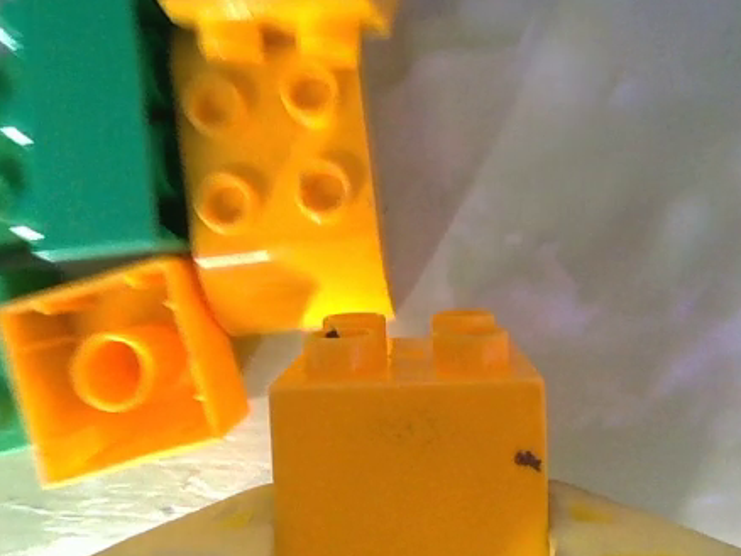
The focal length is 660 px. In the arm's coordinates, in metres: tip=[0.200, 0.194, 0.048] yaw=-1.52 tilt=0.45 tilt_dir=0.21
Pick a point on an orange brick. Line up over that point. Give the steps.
Orange brick: at (408, 504)
Where the gripper would land: (412, 518)
Offset right in the image ~ 0.002 m
Offset up in the image ~ 0.010 m
Image right, in the arm's axes = (cos(yaw), sin(yaw)) = (cos(-1.52), sin(-1.52)) = (0.051, -0.999)
Image up, in the arm's axes = (-sin(yaw), cos(yaw)) = (0.999, 0.051)
Move = offset right * image right + offset up * image up = 0.002 * (0.051, -0.999) + 0.010 * (0.999, 0.051) = (0.010, -0.001) m
Target = tip + move = (0.200, 0.194) + (0.010, -0.001) = (0.210, 0.193) m
Distance to move = sqrt(0.010**2 + (-0.001)**2) = 0.010 m
Already lined up (within 0.02 m)? 0.010 < 0.02, so yes
